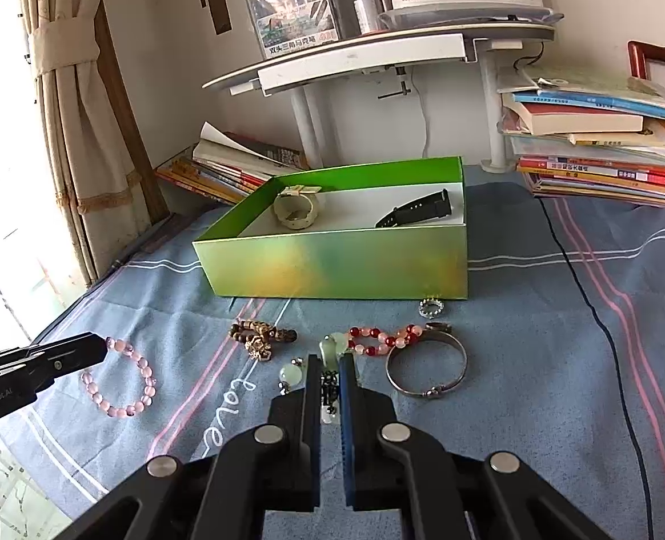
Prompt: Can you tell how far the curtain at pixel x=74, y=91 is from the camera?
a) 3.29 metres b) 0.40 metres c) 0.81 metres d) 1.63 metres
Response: b

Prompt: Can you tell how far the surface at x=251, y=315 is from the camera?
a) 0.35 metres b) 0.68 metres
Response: a

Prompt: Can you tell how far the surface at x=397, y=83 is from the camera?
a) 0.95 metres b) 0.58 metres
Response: b

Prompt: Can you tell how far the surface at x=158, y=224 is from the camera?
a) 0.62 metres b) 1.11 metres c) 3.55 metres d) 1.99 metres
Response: a

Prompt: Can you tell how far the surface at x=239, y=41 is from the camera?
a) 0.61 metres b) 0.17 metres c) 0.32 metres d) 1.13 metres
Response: a

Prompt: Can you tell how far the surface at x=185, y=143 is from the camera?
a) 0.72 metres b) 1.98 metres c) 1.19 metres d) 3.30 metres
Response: a

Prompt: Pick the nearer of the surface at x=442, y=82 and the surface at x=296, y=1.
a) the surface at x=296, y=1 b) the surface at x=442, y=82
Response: a

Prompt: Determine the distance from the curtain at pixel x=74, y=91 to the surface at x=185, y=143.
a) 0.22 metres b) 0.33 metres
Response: b

